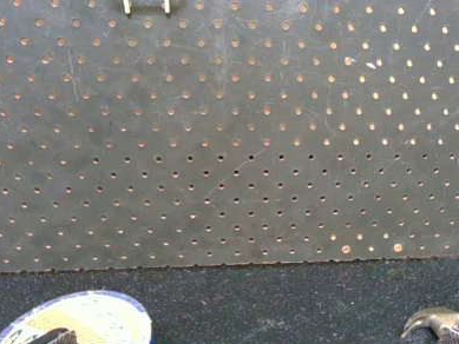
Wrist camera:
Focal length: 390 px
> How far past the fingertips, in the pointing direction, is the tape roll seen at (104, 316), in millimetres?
~127 millimetres.
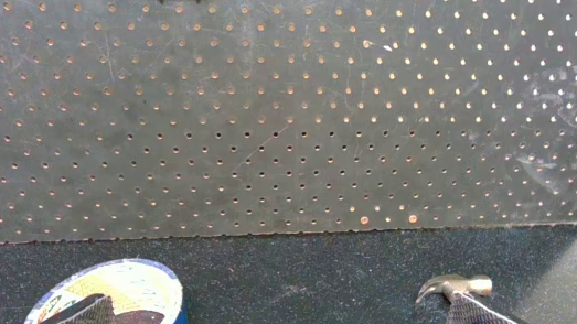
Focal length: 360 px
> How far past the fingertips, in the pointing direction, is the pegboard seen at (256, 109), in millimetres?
~253 millimetres.
